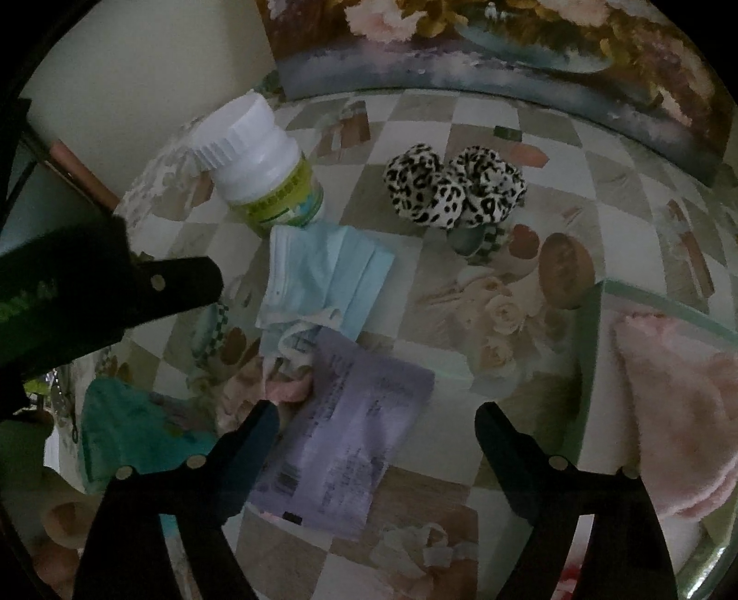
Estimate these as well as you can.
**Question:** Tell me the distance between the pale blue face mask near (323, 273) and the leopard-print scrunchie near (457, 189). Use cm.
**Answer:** It comes to 8.8 centimeters.

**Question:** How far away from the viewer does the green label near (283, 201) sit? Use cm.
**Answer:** It's 15.3 centimeters away.

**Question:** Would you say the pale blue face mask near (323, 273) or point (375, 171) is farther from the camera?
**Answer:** That's point (375, 171).

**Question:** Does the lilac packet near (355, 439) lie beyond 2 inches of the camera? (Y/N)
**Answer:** Y

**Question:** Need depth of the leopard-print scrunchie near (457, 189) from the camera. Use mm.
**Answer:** 134 millimeters from the camera.

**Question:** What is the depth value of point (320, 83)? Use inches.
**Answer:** 10.3 inches from the camera.

